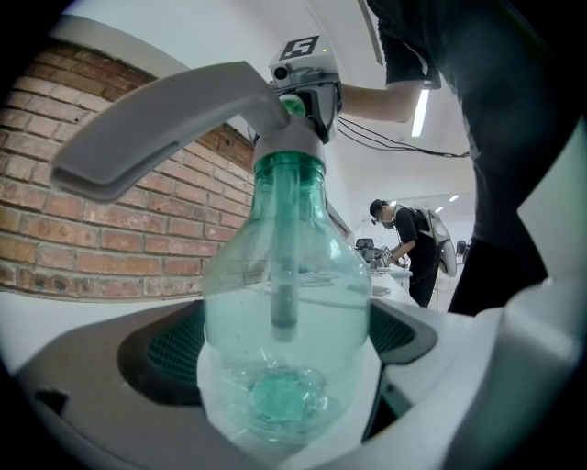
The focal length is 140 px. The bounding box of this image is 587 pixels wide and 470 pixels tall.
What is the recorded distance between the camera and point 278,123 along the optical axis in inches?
3.54

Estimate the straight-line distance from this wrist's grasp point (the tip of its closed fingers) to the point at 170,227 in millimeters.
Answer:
424

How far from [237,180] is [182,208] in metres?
0.273

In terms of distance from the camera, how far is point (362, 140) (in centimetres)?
194.7

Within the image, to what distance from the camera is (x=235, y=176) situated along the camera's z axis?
55.2 centimetres

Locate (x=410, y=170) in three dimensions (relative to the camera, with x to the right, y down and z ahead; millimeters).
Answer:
(2401, -1276, 2122)

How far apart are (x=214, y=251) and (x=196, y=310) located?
1.432ft

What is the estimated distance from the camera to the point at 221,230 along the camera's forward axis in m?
0.484

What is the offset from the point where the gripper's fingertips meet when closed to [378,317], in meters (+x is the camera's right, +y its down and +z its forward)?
(0.046, -0.002, -0.040)

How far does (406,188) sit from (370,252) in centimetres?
166.2

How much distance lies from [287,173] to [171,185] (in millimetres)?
445

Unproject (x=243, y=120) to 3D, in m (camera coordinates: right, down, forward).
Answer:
(-0.192, -0.463, 0.457)

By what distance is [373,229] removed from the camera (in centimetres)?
386.3

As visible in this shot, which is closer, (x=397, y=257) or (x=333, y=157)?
(x=397, y=257)

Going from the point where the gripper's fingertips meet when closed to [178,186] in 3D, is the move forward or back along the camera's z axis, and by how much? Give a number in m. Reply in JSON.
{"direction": "forward", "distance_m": 0.240}

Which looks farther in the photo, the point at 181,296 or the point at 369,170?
the point at 369,170

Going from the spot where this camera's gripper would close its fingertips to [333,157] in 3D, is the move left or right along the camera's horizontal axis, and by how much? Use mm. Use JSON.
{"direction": "right", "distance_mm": 560}

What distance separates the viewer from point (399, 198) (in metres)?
2.494

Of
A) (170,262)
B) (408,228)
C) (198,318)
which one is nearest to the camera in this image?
(198,318)

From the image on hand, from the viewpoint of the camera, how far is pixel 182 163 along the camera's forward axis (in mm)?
358

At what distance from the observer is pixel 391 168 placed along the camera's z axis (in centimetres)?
223.1

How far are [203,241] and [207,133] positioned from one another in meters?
0.422

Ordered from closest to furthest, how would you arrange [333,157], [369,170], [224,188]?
[224,188], [333,157], [369,170]

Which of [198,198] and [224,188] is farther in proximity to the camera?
[224,188]

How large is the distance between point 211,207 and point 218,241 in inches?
4.93

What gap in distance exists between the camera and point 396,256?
1.105 m

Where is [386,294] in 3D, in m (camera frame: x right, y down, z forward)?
(0.323, 0.204, 0.391)
